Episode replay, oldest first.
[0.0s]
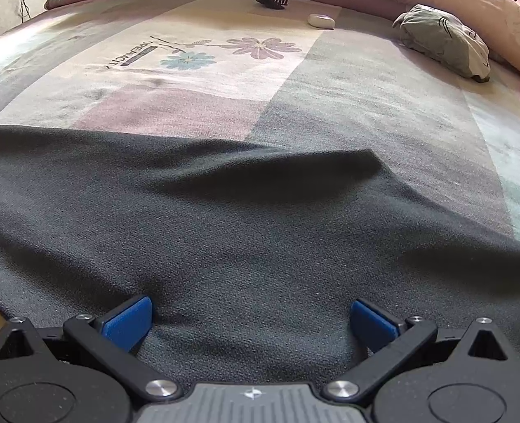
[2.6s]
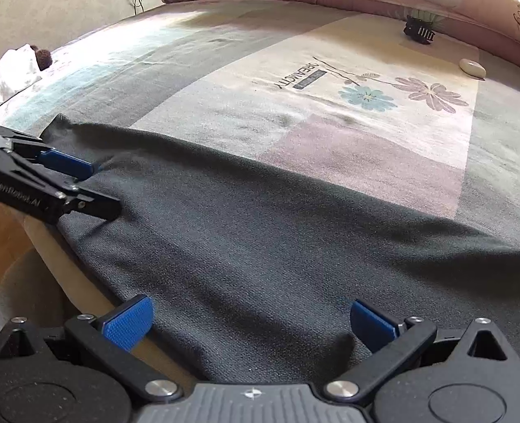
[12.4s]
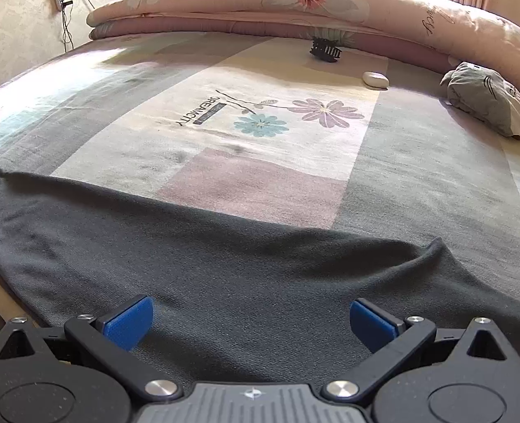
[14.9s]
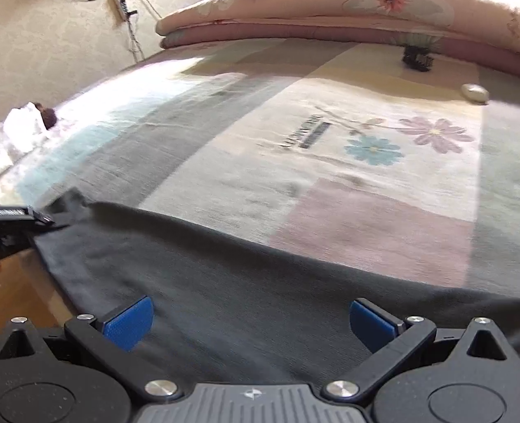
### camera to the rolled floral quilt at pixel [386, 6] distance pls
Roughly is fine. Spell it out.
Twenty-four inches

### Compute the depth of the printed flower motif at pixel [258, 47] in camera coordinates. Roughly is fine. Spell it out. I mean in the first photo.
Sixteen inches

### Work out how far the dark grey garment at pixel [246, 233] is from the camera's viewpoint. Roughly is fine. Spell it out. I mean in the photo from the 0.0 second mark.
Seven inches

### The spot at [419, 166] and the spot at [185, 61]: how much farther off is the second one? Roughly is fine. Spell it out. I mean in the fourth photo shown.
Twenty-two inches

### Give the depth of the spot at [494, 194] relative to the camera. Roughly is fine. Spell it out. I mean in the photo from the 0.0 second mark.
Nine inches

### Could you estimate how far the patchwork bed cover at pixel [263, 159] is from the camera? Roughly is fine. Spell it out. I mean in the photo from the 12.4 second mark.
Fourteen inches

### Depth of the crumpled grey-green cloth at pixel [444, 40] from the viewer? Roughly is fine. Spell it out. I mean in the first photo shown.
Sixteen inches

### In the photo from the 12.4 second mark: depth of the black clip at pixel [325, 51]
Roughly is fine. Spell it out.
Twenty-five inches

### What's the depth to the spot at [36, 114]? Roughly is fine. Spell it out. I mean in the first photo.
Eleven inches

